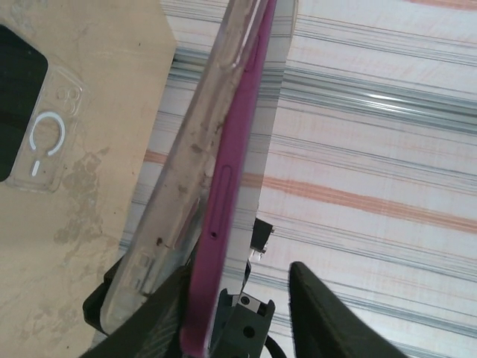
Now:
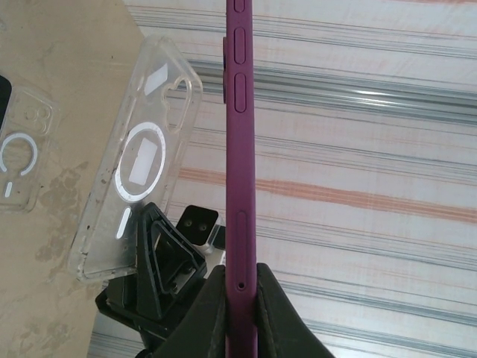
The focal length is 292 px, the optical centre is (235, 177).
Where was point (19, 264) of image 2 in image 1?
[38, 244]
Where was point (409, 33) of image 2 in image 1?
[441, 40]
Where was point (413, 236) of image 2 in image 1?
[425, 245]
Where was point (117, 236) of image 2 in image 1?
moved
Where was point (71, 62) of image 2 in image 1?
[103, 45]
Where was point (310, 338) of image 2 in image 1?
on the gripper
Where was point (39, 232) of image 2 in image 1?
[59, 214]
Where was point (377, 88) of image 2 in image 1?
[399, 94]
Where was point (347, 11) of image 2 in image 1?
[381, 14]
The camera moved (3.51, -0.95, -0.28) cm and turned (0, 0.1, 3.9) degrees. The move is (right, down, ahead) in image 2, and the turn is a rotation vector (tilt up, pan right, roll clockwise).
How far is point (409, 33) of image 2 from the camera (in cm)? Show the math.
Match in image 1: (441, 40)
Lens distortion: small
Without the rotation = (441, 40) rotated by (0, -0.1, -3.9) degrees = (430, 27)
Disparity in x = 430 - 409 = 21 px
Pixels from centre = 430 - 235 = 195 px
Depth = (focal length * move right - pixels from centre * move ahead) / disparity = (292 * 3.51 - 195 * (-0.28)) / 21 = (1024.92 - (-54.6)) / 21 = 1079.52 / 21 = 51.4 cm
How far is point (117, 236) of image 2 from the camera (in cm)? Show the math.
Match in image 1: it moved, so can't triangulate
Estimated depth ≈ 18.5 cm
